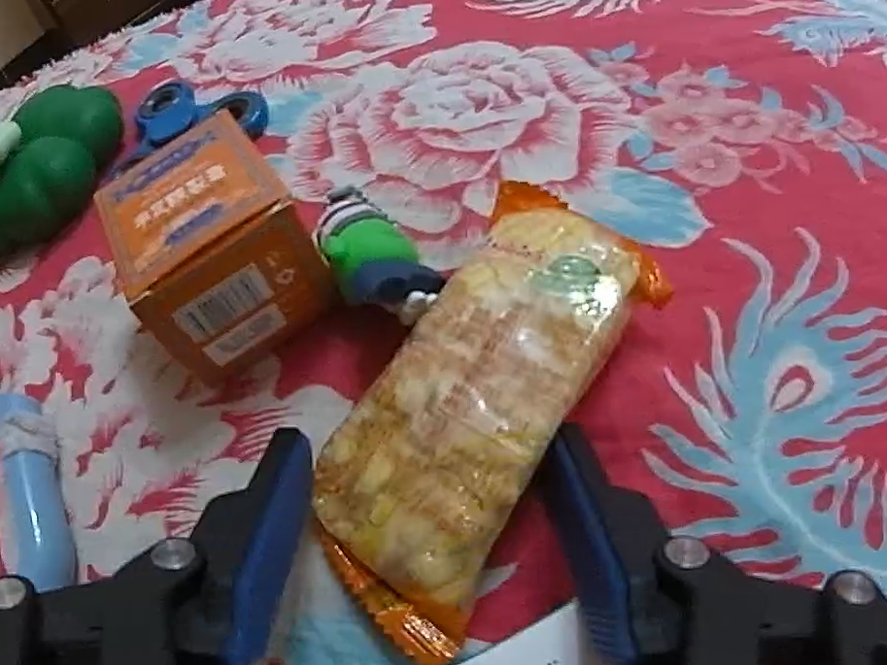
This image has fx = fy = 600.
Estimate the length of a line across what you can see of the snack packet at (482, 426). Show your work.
Real size ≈ 3.7 cm
Endpoints: (386, 369), (538, 460)
Size in pixels = √((538 - 386)² + (460 - 369)²) = 177 px
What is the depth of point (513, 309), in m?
0.12
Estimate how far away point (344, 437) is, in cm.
12.4
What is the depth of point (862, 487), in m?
0.10
